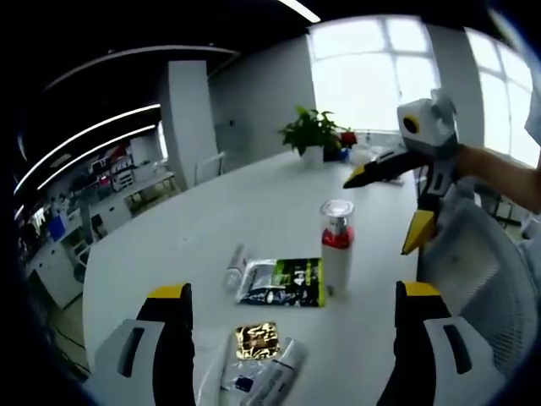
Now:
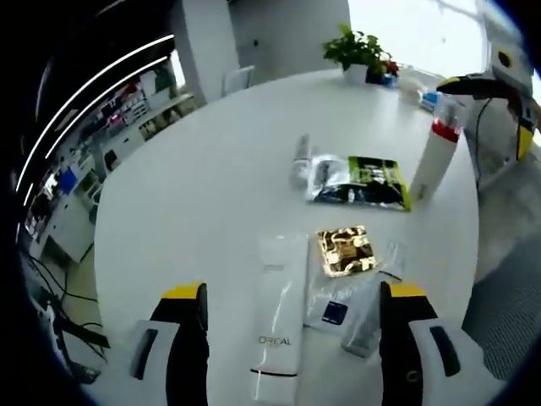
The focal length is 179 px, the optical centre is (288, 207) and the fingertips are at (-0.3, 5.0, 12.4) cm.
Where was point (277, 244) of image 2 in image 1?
[209, 333]
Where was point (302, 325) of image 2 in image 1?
[219, 387]
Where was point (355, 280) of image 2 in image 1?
[261, 363]
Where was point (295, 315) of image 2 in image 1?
[213, 380]
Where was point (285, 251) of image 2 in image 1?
[213, 339]
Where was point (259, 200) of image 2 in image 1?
[201, 300]
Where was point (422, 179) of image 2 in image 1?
[327, 282]
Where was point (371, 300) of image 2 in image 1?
[268, 379]
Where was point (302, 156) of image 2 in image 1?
[234, 265]
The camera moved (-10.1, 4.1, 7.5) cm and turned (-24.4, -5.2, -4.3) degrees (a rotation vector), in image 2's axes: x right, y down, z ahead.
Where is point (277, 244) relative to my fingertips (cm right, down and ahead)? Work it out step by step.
In image 1: (209, 333)
Lens distortion: too large to triangulate
Depth ≈ 21.4 cm
Right of the camera = (x - centre x) · depth / focal length = (277 - 288) · 21.4 / 179 = -1.3 cm
Down from the camera = (y - centre y) · depth / focal length = (244 - 207) · 21.4 / 179 = 4.4 cm
From the fingertips = (right, down, depth) - fingertips = (-1.3, 4.4, 21.4) - (-0.3, 5.0, 12.4) = (-1.0, -0.6, 9.0) cm
Would the fingertips close on that exact spot? no
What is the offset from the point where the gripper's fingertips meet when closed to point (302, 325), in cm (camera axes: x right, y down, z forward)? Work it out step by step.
In image 1: (219, 387)
Lens distortion: too large to triangulate
Depth ≈ 14.2 cm
Right of the camera ≈ 1.3 cm
Down from the camera ≈ 11.0 cm
From the fingertips = (right, down, depth) - fingertips = (1.3, 11.0, 14.2) - (-0.3, 5.0, 12.4) = (1.6, 6.0, 1.8) cm
Would the fingertips close on that exact spot? no
